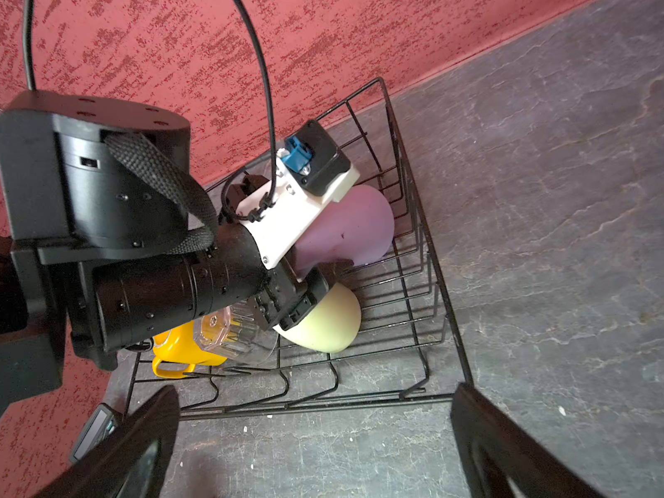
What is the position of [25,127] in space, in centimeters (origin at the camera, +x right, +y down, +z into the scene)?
(-11.8, -4.3, 9.7)

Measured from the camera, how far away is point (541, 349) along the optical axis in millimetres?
280

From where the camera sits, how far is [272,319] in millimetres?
230

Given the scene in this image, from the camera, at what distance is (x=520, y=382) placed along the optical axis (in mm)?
278

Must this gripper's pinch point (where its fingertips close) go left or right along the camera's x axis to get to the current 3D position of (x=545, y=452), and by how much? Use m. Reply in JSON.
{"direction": "right", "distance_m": 0.057}

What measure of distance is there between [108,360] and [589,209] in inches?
16.68

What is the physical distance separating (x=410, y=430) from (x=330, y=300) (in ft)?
0.505

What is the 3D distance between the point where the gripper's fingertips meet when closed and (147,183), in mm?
111

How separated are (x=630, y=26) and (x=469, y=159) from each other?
0.208 m

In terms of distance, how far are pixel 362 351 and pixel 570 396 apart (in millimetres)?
196

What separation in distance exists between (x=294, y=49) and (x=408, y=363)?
463mm

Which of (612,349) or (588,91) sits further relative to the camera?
(588,91)

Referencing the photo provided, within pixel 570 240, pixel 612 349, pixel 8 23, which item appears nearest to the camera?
pixel 612 349

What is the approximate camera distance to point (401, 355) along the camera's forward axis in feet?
1.109

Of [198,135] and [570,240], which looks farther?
[198,135]

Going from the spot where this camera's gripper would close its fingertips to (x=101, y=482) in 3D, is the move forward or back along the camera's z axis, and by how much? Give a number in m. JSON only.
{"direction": "back", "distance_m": 0.036}

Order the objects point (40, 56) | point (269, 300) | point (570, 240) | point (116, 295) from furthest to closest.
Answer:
point (40, 56) > point (570, 240) > point (269, 300) > point (116, 295)

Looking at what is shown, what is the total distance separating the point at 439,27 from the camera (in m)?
0.420

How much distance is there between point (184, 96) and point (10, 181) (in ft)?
1.682

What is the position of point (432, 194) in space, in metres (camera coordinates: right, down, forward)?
(0.135, -0.070, 0.390)

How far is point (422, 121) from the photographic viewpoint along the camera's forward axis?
17.34 inches

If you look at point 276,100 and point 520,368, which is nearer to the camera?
point 520,368

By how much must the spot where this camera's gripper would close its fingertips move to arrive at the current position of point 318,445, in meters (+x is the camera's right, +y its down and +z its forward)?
(-0.011, 0.175, 0.250)

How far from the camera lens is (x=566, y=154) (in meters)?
0.328

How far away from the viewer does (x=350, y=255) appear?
0.271 m

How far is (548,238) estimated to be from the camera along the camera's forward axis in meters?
0.308

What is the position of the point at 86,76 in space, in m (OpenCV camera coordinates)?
(-0.458, -0.299, 0.479)
